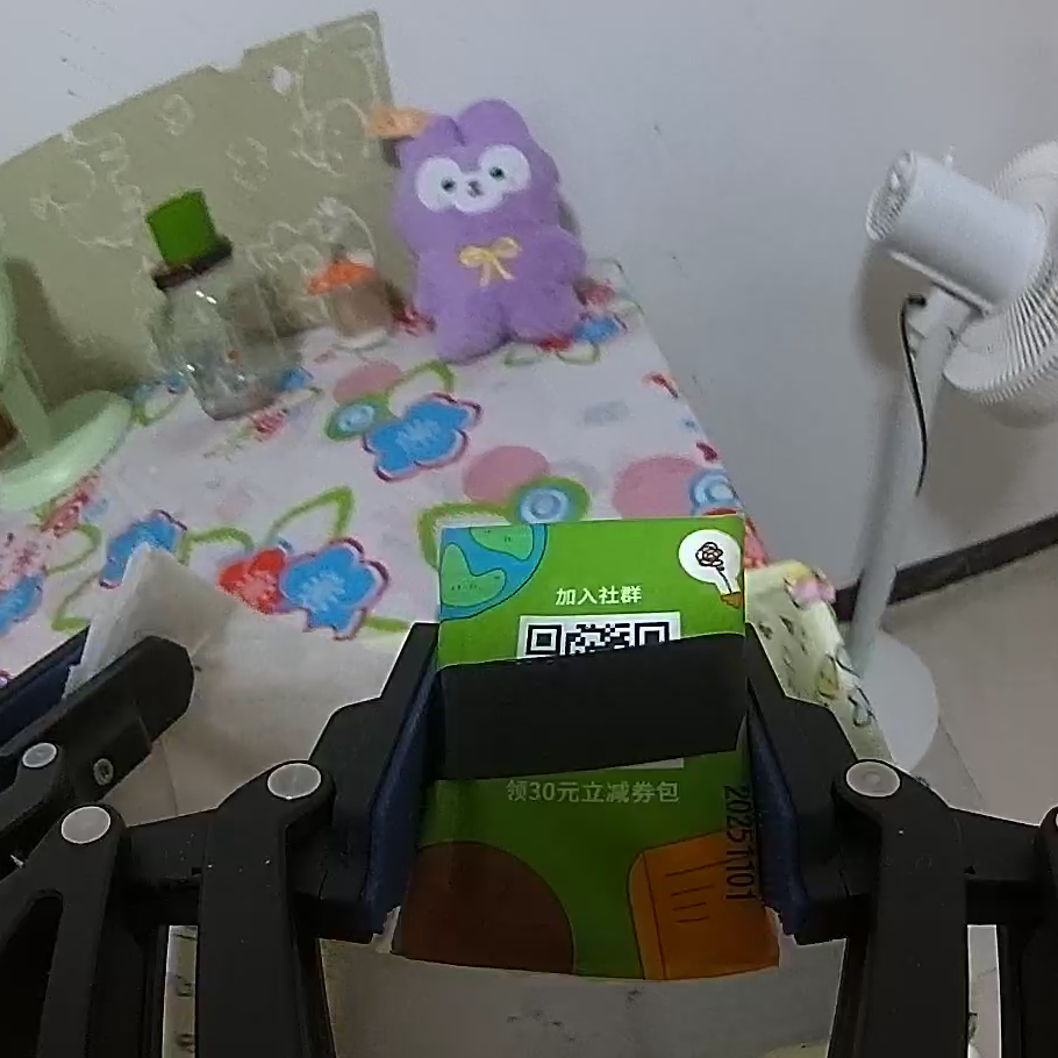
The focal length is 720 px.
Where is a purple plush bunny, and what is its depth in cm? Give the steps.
Pixel: (480, 198)
Edges: (409, 246), (559, 210)
Apparent size = sqrt((559 - 409)^2 + (246 - 210)^2) = 154 px
Physical size: about 12.2 cm
Depth = focal length * physical size / apparent size = 720 * 12.2 / 154 = 57.0 cm
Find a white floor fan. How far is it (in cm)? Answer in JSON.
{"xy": [1042, 265], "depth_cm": 51.1}
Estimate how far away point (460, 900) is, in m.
0.080
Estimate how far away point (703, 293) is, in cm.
72.1
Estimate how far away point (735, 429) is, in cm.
83.1
